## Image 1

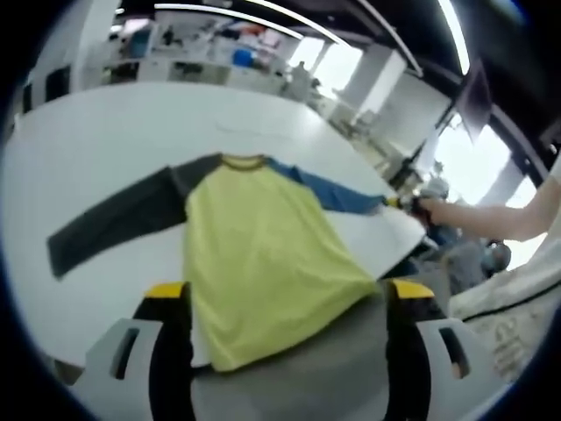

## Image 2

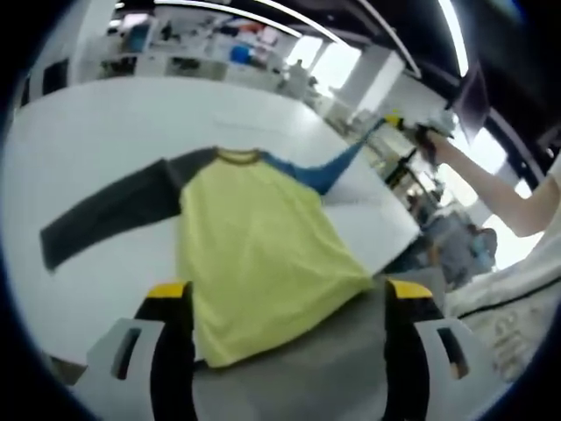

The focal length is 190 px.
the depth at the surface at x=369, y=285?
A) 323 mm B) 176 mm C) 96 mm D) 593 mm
A)
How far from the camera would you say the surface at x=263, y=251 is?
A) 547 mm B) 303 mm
B)
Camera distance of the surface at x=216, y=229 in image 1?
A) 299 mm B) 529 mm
A)
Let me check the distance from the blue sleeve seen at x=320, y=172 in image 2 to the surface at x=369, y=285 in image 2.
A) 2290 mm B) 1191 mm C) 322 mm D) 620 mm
C)
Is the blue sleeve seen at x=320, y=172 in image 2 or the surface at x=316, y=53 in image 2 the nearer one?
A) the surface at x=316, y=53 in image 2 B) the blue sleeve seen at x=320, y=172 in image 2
B)
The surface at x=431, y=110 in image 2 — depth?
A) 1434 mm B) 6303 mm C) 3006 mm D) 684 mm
C)
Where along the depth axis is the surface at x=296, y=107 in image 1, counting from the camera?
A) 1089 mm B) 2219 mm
A)
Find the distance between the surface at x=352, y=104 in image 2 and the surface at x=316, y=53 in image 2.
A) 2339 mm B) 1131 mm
A)
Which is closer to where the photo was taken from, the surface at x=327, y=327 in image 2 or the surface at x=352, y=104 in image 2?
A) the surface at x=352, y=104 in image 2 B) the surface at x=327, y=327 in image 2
B)
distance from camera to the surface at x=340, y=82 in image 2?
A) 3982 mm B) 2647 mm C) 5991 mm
A)
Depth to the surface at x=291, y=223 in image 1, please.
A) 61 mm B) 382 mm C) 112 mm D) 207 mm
B)
